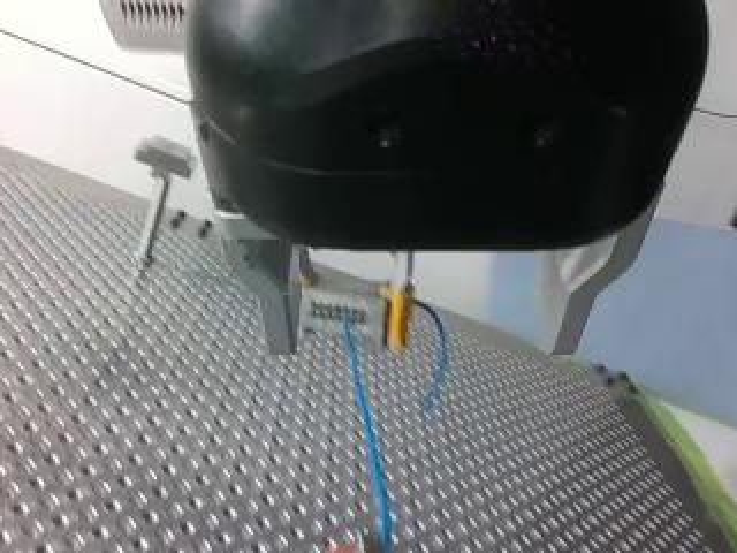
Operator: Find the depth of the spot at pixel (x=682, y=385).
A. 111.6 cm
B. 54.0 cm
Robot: A
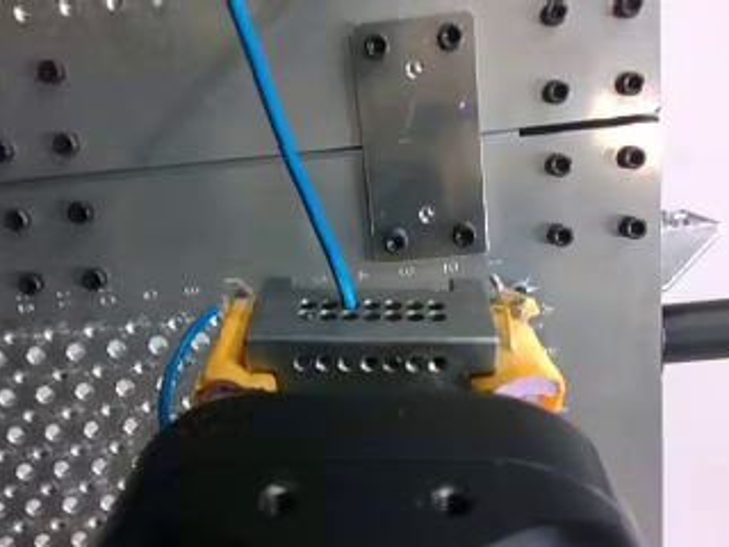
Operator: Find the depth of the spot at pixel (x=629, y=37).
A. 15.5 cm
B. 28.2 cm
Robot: B
